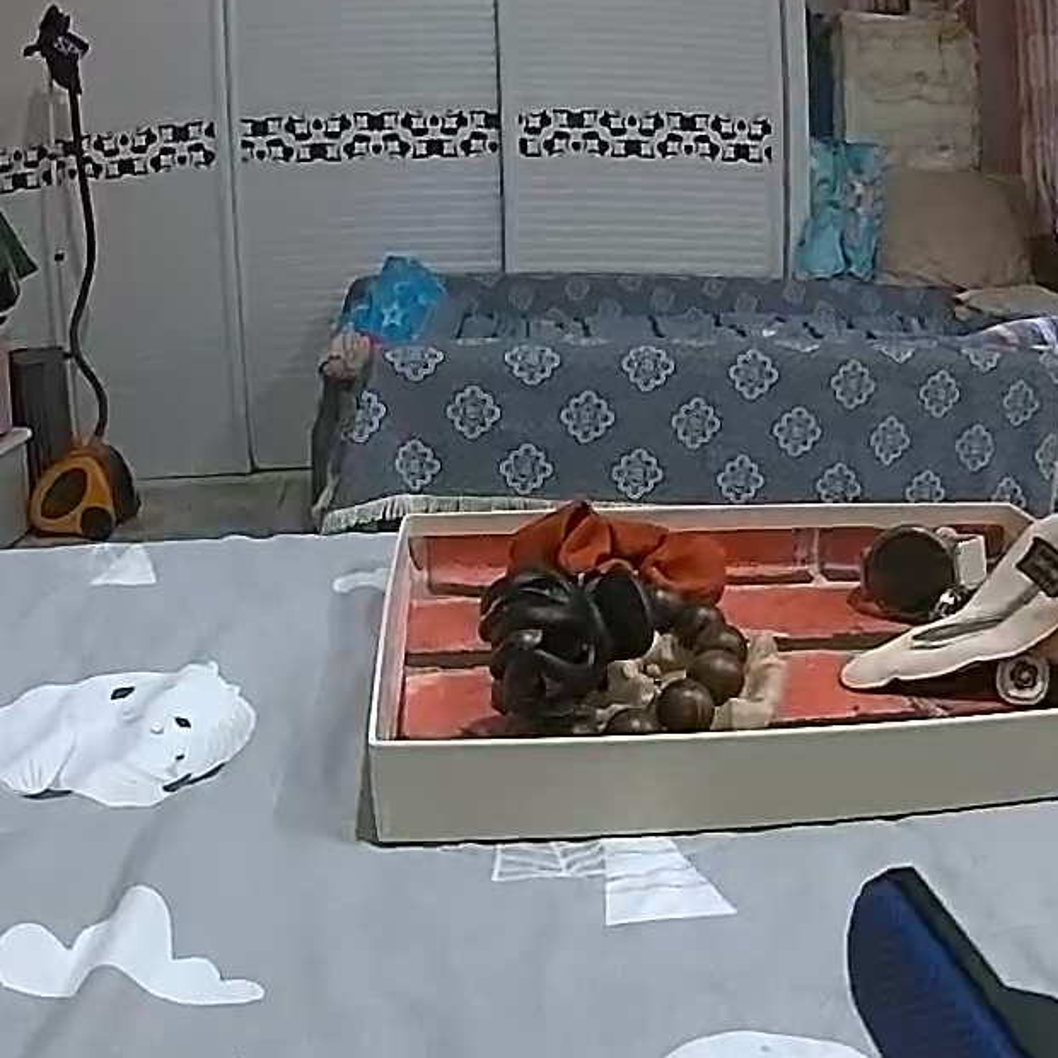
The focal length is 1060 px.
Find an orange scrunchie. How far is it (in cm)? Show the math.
Position in the image: (565, 540)
Opposite edges: (517, 532), (726, 564)
Span in pixels = √((726 − 517)² + (564 − 532)²) = 211 px
True span ≈ 9.4 cm
Depth = focal length × true span ÷ span in pixels = 1060 × 9.4 ÷ 211 = 47.2 cm
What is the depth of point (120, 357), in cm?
358.8
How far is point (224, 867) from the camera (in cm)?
30.5
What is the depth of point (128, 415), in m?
3.650
